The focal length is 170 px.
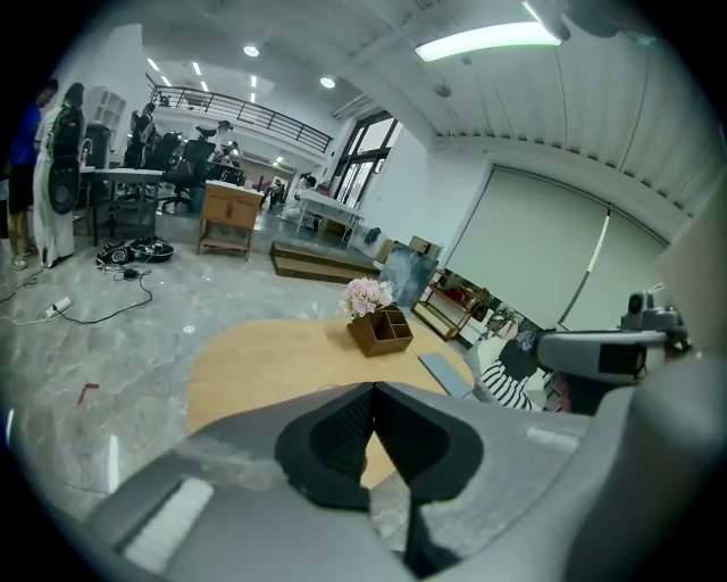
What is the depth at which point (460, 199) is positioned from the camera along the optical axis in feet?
6.70

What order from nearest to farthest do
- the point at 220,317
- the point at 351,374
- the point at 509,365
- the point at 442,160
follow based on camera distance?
the point at 351,374
the point at 220,317
the point at 509,365
the point at 442,160

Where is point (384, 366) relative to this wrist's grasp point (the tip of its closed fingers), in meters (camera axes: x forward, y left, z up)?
(0.406, -0.044, -0.172)

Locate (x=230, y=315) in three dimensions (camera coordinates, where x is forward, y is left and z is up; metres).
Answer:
(0.936, 0.894, -0.132)

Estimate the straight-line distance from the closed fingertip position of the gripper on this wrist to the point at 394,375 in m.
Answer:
0.44

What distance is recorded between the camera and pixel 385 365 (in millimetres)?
524

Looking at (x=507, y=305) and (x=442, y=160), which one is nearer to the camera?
(x=507, y=305)

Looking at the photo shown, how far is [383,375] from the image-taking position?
48.0 centimetres

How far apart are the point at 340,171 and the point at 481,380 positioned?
631.2 cm

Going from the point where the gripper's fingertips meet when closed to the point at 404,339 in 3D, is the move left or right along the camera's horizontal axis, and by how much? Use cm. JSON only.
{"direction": "right", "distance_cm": 12.0}

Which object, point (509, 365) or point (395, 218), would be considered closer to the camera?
point (509, 365)

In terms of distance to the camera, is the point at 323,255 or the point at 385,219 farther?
the point at 385,219

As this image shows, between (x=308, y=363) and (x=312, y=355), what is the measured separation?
31mm

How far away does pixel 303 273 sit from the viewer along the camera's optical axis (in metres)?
1.82

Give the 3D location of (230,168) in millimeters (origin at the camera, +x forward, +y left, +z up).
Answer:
(2054, 2346, 2152)

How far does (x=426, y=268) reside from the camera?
2119mm

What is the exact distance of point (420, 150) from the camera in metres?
2.45

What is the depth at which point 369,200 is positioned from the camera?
11.070ft

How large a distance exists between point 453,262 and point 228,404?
2.63m

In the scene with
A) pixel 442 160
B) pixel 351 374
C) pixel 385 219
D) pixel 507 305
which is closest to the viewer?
pixel 351 374

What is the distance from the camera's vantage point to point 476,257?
2.06 m

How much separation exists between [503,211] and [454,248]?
83.6 cm

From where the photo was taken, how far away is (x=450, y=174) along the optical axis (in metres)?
2.12

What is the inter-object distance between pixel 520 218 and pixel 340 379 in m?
2.60

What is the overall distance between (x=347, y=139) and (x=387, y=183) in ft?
12.06

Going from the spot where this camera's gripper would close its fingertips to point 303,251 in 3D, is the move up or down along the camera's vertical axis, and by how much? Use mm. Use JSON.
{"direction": "up", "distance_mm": 611}

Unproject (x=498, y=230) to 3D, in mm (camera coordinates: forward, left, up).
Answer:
(1840, -1685, 843)
